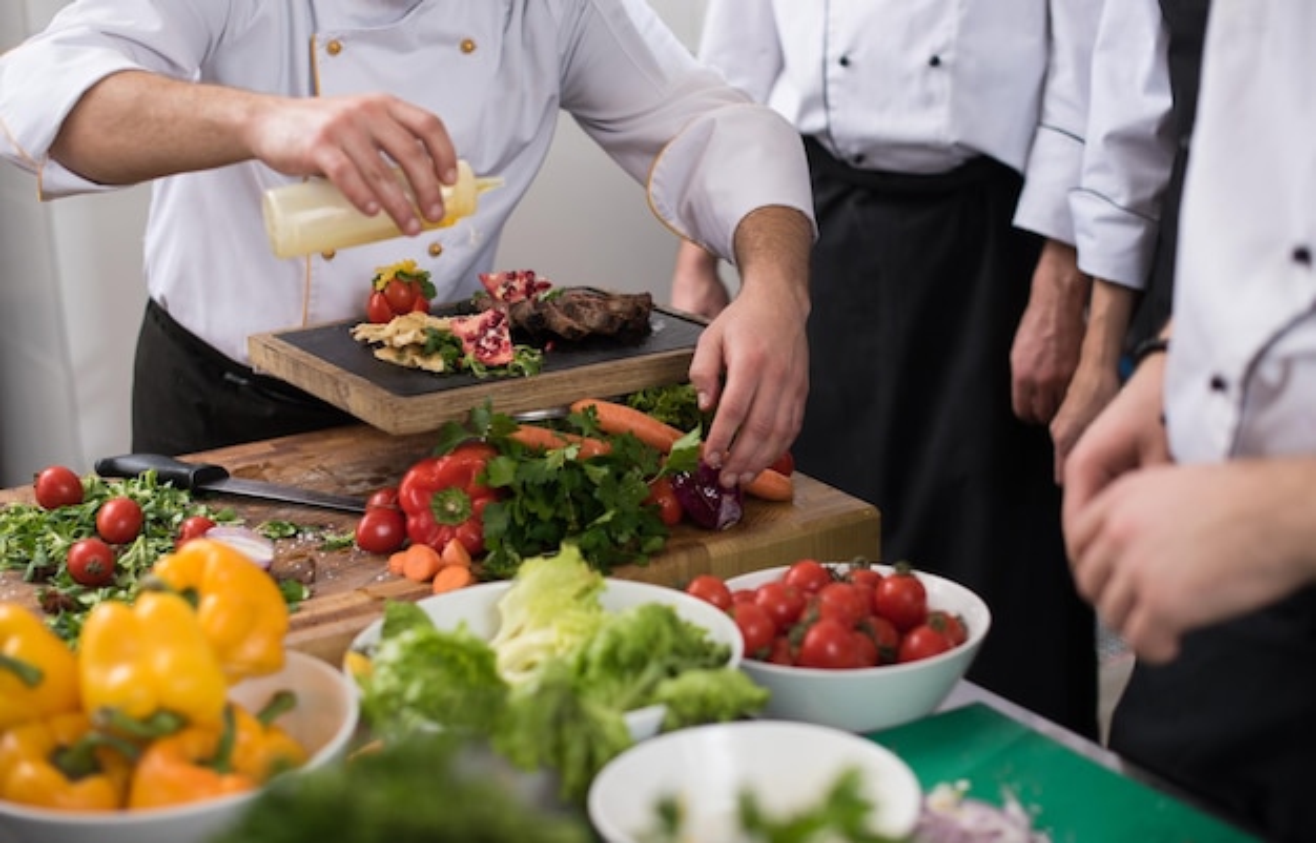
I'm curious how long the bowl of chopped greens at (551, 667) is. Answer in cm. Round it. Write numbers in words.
Twenty-seven centimetres

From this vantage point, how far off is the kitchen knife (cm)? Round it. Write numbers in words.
Two hundred fourteen centimetres

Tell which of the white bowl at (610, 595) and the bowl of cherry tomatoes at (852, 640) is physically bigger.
The white bowl

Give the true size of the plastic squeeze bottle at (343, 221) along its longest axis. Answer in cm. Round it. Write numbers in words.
Eighteen centimetres

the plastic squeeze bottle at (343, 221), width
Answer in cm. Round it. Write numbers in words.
Six centimetres

